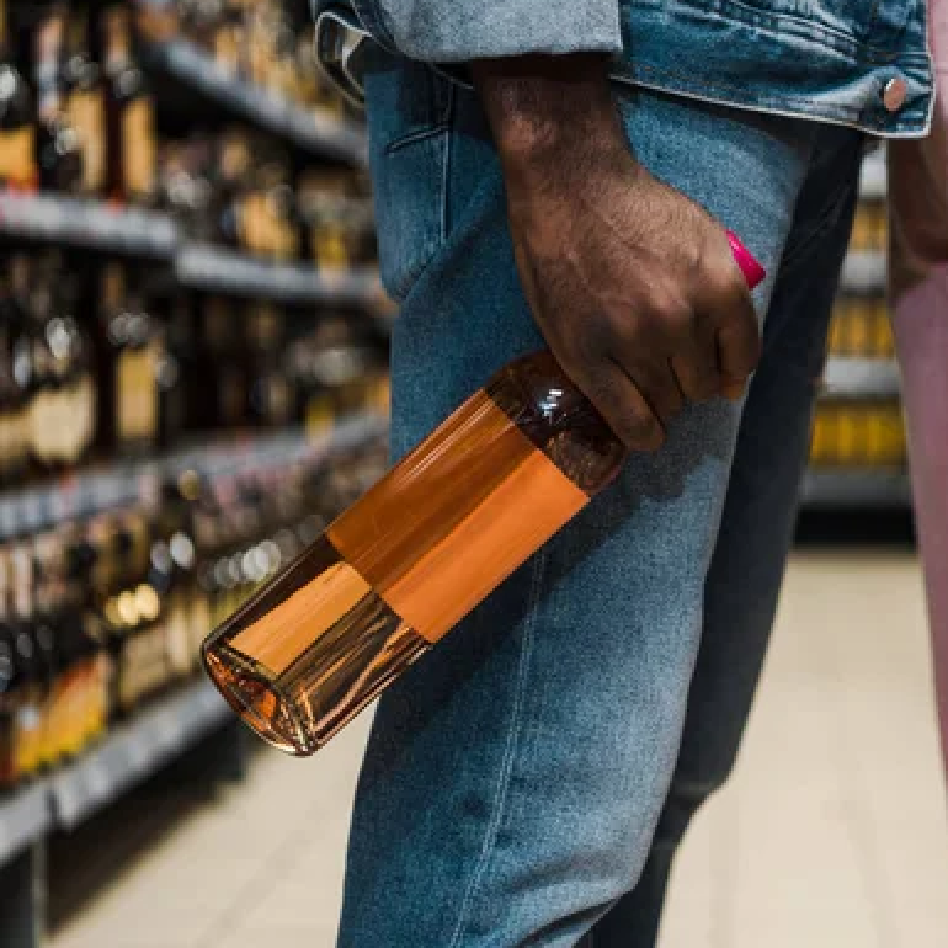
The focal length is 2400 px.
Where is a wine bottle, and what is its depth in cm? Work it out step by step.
Pixel: (419, 555)
Opposite edges: (242, 712), (744, 249)
Size in the image = sqrt((744 - 242)**2 + (712 - 249)**2) = 683 px
Actual size ~ 28.6 cm
Distance from the camera = focal length * actual size / size in the image = 2400 * 28.6 / 683 = 100.5 cm
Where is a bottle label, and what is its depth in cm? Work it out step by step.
Pixel: (456, 518)
Opposite edges: (375, 587), (538, 449)
Size in the image = sqrt((538 - 375)**2 + (587 - 449)**2) = 214 px
Actual size ~ 8.9 cm
Distance from the camera = focal length * actual size / size in the image = 2400 * 8.9 / 214 = 99.8 cm
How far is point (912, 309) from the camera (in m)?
1.208
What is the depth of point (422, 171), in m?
1.037
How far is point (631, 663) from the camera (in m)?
1.023
